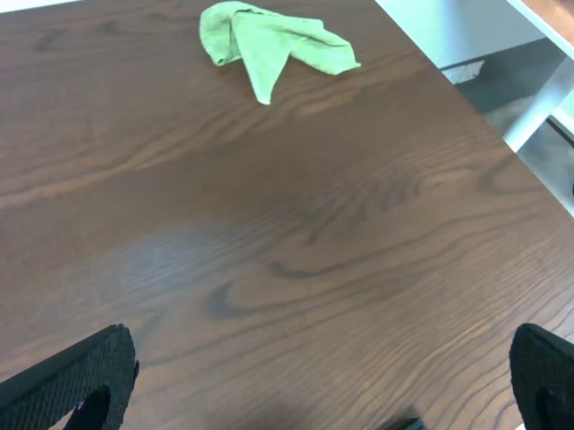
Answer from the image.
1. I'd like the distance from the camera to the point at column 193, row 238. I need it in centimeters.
I'd estimate 44.7 centimeters.
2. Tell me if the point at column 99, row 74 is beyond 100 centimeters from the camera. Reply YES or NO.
NO.
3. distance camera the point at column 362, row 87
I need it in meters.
0.588 meters, roughly.
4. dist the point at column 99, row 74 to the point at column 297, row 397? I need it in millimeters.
Close to 491 millimeters.
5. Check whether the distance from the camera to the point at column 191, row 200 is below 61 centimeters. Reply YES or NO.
YES.
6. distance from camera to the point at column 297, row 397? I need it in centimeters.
Around 37.6 centimeters.
